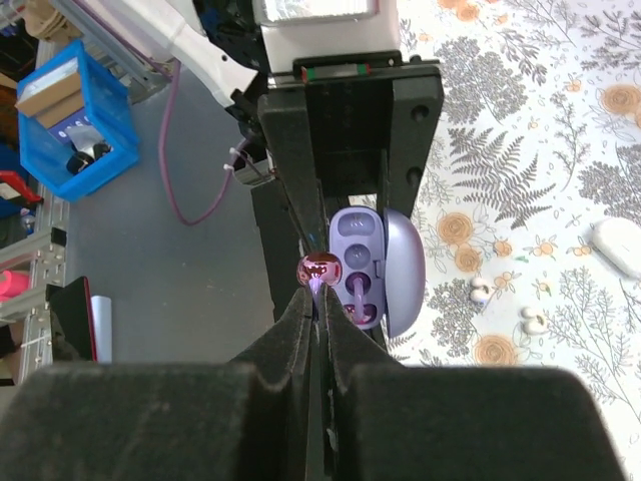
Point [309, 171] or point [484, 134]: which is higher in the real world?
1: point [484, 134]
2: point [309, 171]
2: point [309, 171]
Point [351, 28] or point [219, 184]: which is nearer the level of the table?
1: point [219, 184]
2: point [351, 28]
1: point [219, 184]
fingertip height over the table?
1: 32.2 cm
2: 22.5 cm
1: 32.2 cm
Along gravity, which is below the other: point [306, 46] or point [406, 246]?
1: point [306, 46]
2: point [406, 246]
2: point [406, 246]
